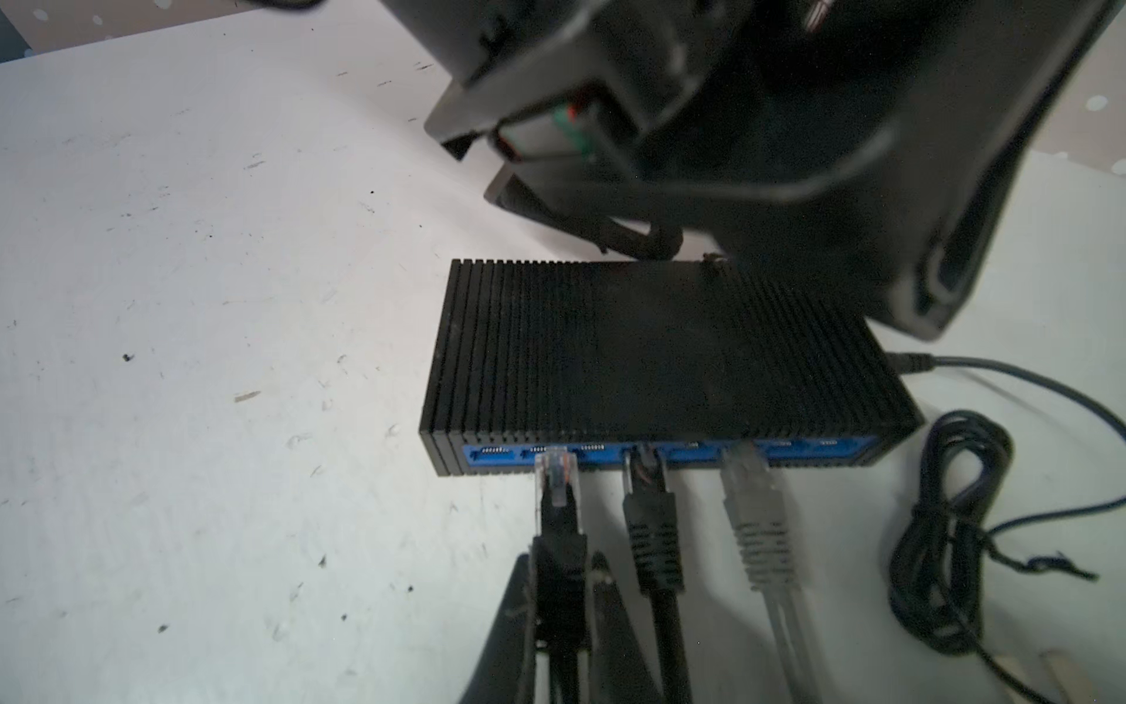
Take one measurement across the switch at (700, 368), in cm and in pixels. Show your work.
Actual span ≈ 17.0 cm
Opposite edges: (430, 368), (931, 368)
Apparent span = 931 - 430 = 501 px
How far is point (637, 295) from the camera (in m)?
0.137
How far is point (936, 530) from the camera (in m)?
0.106
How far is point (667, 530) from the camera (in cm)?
10.0
